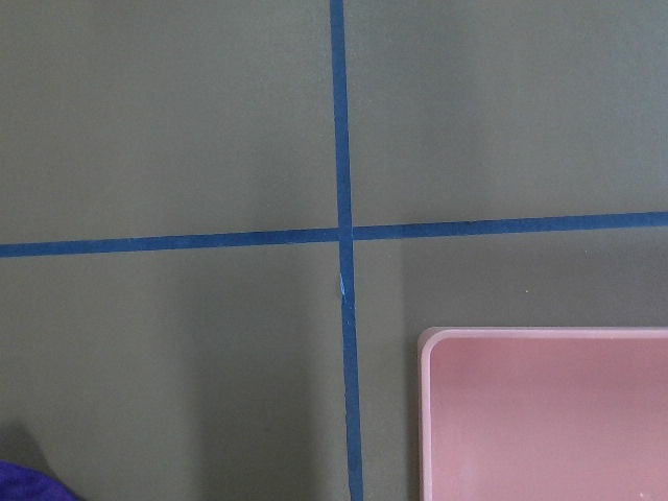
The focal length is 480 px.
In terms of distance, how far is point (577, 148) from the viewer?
345 mm

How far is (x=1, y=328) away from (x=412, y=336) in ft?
1.023

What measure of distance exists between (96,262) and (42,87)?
0.474ft

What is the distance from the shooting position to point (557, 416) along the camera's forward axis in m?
0.329

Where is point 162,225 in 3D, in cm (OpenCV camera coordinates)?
(-13.0, -1.7, 36.3)

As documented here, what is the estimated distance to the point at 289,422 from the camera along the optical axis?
350 mm

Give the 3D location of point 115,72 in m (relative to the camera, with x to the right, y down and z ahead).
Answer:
(-0.169, -0.136, 0.371)

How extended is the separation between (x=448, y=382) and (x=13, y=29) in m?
0.429

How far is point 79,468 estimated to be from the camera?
0.359 meters

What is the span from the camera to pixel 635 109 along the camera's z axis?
1.128ft

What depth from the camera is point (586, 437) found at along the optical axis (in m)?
0.326

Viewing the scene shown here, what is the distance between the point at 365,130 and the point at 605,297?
8.16 inches

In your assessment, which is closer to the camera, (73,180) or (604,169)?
(604,169)

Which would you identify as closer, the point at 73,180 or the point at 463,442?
the point at 463,442

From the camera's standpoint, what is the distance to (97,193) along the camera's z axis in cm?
36.7

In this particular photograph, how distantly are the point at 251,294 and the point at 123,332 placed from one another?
10.1cm

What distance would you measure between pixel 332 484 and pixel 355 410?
5.5 cm

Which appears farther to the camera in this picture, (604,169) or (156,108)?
(156,108)

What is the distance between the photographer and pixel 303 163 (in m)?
0.358

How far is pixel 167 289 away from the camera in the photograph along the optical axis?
36.1 centimetres

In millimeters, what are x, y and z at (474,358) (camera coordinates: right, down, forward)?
(98, 77, 339)
